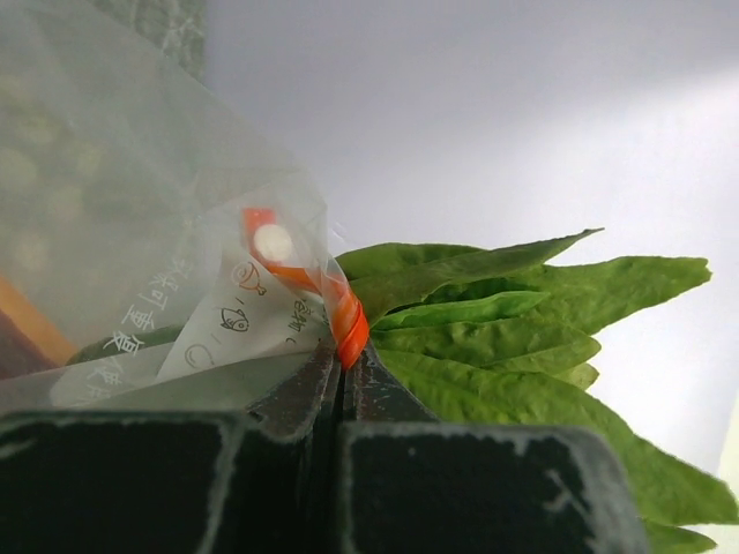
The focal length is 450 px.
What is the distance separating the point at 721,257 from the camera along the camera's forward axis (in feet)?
2.204

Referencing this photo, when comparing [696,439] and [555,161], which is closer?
[555,161]

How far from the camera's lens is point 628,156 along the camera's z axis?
0.649 m

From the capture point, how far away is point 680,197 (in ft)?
2.154

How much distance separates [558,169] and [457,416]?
589mm

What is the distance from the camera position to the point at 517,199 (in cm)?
66.4

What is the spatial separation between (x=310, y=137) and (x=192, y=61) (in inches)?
7.20

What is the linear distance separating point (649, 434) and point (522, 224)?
41.5 centimetres

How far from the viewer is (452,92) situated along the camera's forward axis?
0.653m

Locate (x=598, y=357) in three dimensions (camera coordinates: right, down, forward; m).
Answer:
(0.365, 0.123, 0.711)

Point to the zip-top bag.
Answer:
(116, 173)

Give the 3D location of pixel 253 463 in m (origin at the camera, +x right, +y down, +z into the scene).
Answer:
(-0.011, 0.018, 0.043)

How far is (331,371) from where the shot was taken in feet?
0.368

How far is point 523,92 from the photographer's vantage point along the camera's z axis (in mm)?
647

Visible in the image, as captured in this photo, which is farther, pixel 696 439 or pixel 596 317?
pixel 696 439

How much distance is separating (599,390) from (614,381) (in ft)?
0.091

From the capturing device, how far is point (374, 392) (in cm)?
9.4

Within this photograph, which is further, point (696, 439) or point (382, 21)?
point (696, 439)
